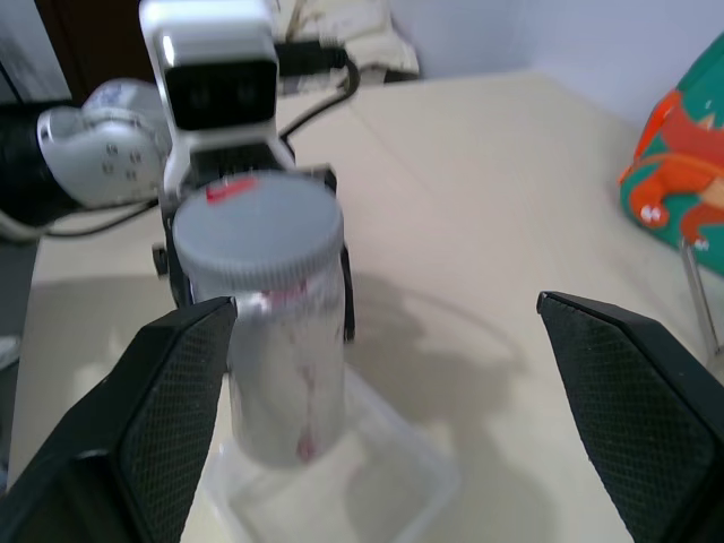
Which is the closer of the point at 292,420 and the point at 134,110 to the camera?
the point at 292,420

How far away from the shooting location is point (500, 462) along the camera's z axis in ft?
0.966

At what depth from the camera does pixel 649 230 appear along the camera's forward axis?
1.602 ft

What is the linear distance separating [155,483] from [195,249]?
6.4cm

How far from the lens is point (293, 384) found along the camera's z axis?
14.0 centimetres

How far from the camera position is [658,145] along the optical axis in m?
0.485

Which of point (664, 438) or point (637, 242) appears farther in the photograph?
point (637, 242)

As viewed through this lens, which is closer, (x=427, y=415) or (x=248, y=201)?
(x=248, y=201)

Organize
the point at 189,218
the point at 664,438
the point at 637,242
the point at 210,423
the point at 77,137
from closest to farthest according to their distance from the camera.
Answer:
1. the point at 664,438
2. the point at 210,423
3. the point at 189,218
4. the point at 77,137
5. the point at 637,242

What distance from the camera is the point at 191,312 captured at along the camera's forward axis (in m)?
0.087

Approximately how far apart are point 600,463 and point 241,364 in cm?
9.6

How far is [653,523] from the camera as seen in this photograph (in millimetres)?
66

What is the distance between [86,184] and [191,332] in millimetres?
223

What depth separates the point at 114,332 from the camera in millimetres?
353

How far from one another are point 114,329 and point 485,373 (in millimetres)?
294

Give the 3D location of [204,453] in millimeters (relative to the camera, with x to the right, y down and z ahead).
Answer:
(-28, 34, 82)

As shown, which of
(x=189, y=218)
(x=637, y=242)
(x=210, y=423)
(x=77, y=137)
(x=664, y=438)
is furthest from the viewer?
(x=637, y=242)

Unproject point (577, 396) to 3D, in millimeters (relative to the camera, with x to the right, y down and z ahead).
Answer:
(44, 25, 88)

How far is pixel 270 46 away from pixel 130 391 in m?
0.139

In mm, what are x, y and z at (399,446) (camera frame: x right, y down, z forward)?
(31, 119, 298)

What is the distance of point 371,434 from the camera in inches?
11.93

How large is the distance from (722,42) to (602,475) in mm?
546

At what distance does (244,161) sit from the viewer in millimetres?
185
